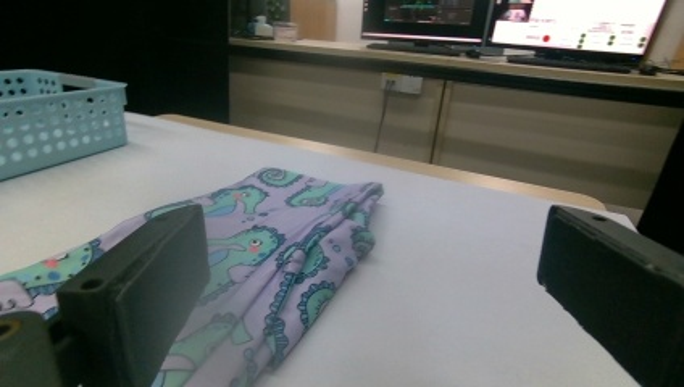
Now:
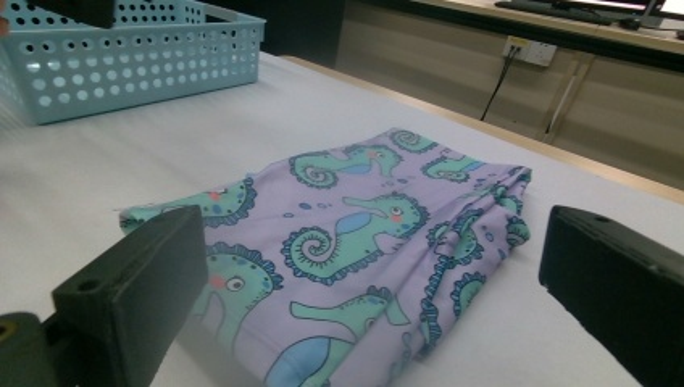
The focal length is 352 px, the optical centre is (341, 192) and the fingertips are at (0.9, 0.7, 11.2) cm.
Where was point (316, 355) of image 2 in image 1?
out of view
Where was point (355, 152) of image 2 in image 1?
[221, 196]
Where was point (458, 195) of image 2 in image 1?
[314, 218]
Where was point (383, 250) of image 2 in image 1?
[235, 280]
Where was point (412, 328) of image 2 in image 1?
[255, 343]
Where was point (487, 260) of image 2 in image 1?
[334, 269]
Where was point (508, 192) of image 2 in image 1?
[359, 207]
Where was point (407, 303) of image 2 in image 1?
[252, 323]
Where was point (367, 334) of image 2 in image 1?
[208, 359]
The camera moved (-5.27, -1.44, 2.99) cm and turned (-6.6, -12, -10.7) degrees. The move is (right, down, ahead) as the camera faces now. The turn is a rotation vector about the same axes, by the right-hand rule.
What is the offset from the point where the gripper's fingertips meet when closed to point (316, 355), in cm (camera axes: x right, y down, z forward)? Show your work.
Match in image 1: out of view, so can't triangulate
Depth by eye ≈ 14.8 cm
Right of the camera = (x - centre x) * depth / focal length = (316 - 341) * 14.8 / 352 = -1.1 cm
Down from the camera = (y - centre y) * depth / focal length = (355 - 192) * 14.8 / 352 = 6.9 cm
From the fingertips = (right, down, depth) - fingertips = (-1.1, 6.9, 14.8) - (0.9, 0.7, 11.2) = (-2.0, 6.2, 3.6) cm
Is that point where the fingertips would close? no
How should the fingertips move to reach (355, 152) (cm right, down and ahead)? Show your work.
Match in image 1: (221, 196)
Lens distortion: small
Without the rotation = (221, 196) rotated by (6.6, 12, 10.7) degrees = (303, 141)
Parallax in x = 303 - 355 = -52 px
Pixels from centre = 303 - 341 = -38 px
Depth = (focal length * move right - pixels from centre * move ahead) / parallax = (352 * (-5.27) - (-38) * 2.99) / (-52) = (-1855.04 - (-113.62)) / (-52) = -1741.42 / (-52) = 33.5 cm
Right of the camera = (x - centre x) * depth / focal length = (355 - 341) * 33.5 / 352 = 1.3 cm
Down from the camera = (y - centre y) * depth / focal length = (152 - 192) * 33.5 / 352 = -3.8 cm
From the fingertips = (right, down, depth) - fingertips = (1.3, -3.8, 33.5) - (0.9, 0.7, 11.2) = (0.4, -4.5, 22.3) cm
Is that point where the fingertips would close? no
